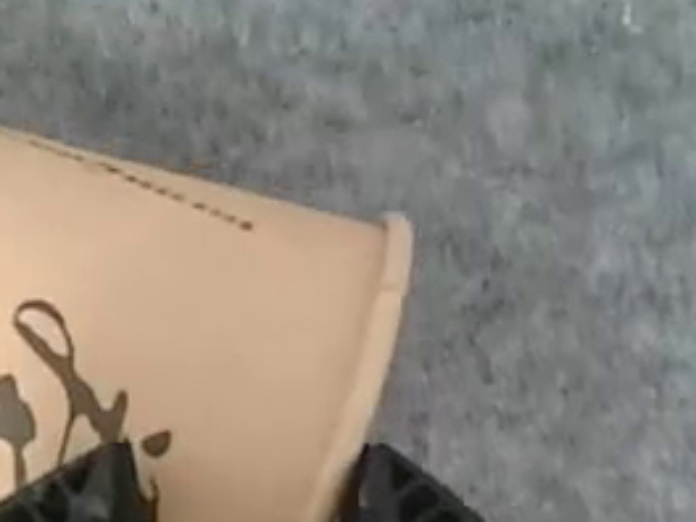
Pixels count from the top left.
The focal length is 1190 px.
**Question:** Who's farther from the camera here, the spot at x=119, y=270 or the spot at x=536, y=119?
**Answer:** spot at x=536, y=119

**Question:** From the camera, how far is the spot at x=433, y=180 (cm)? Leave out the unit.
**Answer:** 18.8

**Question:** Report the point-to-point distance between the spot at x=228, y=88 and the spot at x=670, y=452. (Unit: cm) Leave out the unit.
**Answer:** 9.0

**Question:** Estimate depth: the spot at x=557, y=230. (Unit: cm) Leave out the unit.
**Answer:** 19.2

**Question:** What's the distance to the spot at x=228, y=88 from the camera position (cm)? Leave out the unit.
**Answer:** 18.1

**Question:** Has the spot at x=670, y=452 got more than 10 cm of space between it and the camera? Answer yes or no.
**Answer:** Yes

